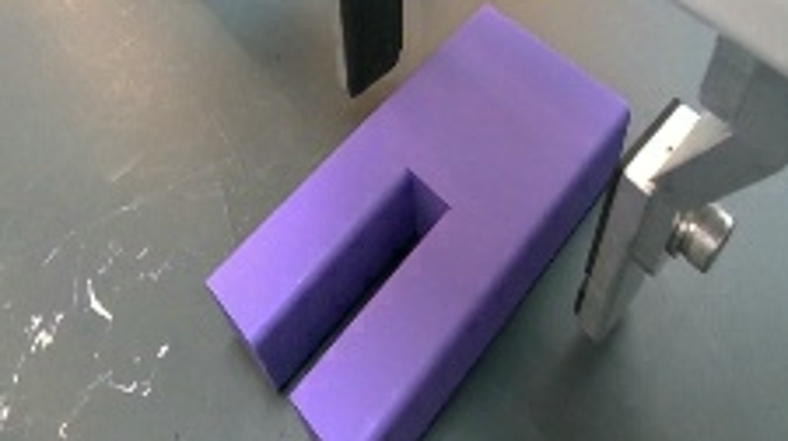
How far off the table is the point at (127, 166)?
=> 0.0 cm
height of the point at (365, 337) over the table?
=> 2.0 cm
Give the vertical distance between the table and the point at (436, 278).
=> 2.0 cm
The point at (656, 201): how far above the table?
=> 4.0 cm
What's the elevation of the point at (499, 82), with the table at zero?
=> 2.0 cm
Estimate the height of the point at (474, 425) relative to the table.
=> 0.0 cm
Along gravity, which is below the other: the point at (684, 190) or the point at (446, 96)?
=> The point at (446, 96)
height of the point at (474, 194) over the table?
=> 2.0 cm
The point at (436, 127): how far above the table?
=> 2.0 cm
